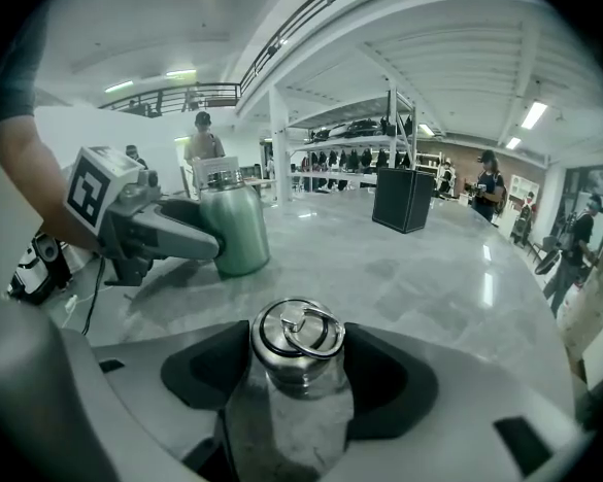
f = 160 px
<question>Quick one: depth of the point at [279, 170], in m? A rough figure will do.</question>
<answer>2.75 meters</answer>
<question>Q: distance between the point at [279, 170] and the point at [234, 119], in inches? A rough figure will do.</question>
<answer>123 inches</answer>
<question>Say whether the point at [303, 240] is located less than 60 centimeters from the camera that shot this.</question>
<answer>yes</answer>
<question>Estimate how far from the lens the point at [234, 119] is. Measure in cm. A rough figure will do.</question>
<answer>387 centimeters</answer>
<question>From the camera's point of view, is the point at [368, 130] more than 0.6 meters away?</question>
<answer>yes</answer>
